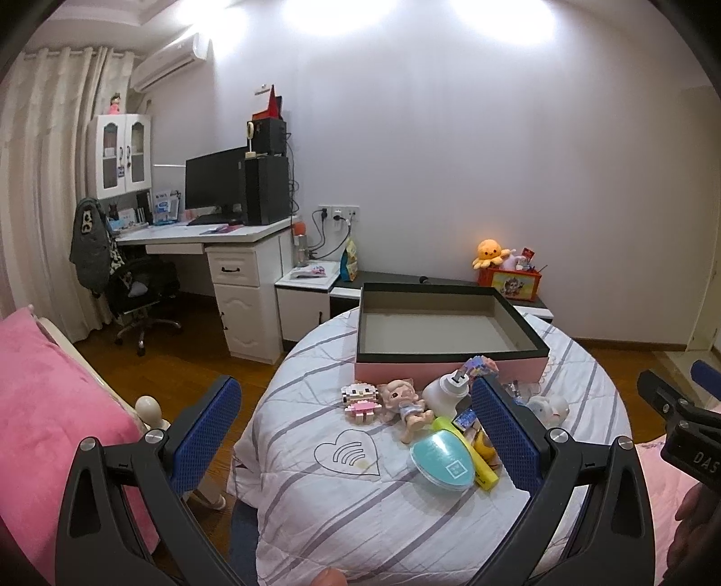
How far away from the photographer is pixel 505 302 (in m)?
0.468

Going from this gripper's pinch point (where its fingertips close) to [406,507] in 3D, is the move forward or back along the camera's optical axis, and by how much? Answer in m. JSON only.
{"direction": "forward", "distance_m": 0.065}

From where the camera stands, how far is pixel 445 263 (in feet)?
5.094

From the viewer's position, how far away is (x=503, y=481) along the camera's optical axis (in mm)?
206

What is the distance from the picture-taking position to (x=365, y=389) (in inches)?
12.63

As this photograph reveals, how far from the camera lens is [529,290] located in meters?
1.278

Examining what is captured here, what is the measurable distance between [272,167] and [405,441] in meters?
1.417

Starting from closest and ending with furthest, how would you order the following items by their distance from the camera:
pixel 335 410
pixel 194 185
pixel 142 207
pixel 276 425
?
pixel 276 425 < pixel 335 410 < pixel 194 185 < pixel 142 207

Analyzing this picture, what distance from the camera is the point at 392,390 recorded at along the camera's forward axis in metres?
0.312

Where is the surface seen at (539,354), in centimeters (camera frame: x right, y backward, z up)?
(26.5, -32.5, -8.3)

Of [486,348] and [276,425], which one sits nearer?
[276,425]

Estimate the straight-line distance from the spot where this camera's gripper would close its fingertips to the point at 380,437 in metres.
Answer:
0.192

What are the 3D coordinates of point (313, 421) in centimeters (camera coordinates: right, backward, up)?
(-4.6, -29.6, -14.4)

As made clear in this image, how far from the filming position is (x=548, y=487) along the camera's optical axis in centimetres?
4.2

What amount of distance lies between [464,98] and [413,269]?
1064mm

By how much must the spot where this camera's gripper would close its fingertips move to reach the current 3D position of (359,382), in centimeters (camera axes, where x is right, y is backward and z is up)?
(0.8, -21.7, -7.7)

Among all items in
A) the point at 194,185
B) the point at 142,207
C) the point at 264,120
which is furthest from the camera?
the point at 142,207

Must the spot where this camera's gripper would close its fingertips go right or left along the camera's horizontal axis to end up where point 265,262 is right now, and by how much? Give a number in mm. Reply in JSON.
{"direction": "left", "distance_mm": 429}

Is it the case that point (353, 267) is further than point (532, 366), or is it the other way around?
point (353, 267)

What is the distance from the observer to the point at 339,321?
51.8cm

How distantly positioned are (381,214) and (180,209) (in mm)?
1537

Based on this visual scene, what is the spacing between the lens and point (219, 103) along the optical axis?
142.4 centimetres

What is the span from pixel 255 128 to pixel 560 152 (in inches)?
67.25

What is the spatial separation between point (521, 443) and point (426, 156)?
5.071 feet

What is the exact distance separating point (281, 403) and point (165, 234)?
155.0 centimetres

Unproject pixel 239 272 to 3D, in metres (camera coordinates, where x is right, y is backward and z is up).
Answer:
(-0.548, -1.255, 0.112)

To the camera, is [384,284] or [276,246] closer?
[384,284]
